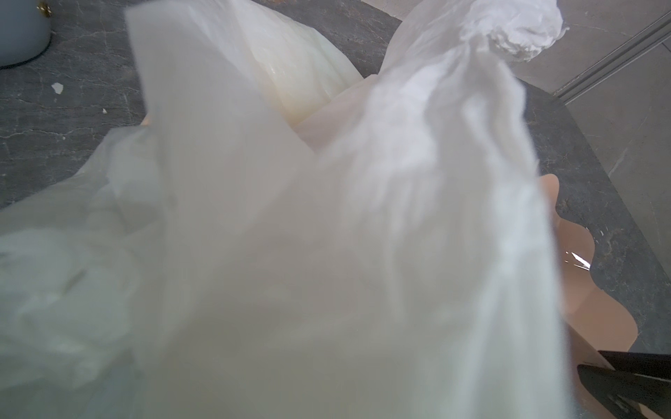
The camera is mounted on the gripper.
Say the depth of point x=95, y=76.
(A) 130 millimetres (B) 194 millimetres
(B) 194 millimetres
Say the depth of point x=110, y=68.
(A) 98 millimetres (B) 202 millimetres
(B) 202 millimetres
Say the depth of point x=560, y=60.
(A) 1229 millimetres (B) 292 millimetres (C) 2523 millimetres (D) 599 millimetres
(D) 599 millimetres
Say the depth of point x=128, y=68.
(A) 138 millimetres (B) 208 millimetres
(B) 208 millimetres
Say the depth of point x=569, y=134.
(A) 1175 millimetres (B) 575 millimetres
(B) 575 millimetres
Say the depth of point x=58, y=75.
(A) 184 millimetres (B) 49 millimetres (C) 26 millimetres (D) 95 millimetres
(A) 184 millimetres
